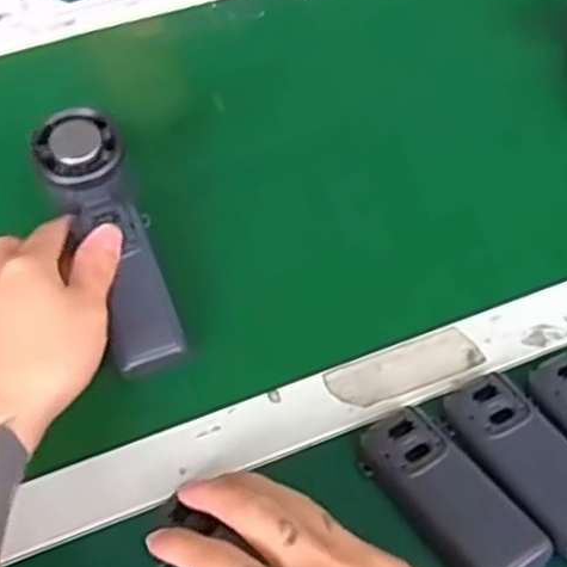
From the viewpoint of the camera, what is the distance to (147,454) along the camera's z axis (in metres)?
0.441

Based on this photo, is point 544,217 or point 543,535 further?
point 544,217

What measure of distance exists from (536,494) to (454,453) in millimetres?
44

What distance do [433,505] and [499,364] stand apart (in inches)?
3.94

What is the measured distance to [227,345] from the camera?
0.692 metres

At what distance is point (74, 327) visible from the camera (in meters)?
0.422

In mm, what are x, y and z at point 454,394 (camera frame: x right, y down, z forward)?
(91, 60, 439)

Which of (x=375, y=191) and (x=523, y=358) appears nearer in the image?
(x=523, y=358)

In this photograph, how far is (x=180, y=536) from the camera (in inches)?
14.42

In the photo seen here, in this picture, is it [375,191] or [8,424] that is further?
[375,191]

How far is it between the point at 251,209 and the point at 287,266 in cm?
5.6

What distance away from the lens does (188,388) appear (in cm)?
69.2

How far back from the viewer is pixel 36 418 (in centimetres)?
39.1

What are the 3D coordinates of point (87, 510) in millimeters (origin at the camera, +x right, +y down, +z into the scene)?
(-98, 114, 417)

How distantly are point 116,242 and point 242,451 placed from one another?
13.7cm

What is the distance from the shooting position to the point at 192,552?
355 millimetres

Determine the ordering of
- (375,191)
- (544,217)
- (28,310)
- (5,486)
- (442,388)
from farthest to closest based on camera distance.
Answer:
(375,191), (544,217), (442,388), (28,310), (5,486)

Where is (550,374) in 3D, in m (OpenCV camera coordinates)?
(0.143, 0.049, 0.436)

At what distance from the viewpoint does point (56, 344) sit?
0.410 m

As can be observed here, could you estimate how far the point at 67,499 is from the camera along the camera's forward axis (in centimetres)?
42.1

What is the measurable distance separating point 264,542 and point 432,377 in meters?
0.155

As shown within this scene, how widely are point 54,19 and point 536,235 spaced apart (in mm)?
432

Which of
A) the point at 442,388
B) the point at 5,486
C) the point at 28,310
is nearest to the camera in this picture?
the point at 5,486
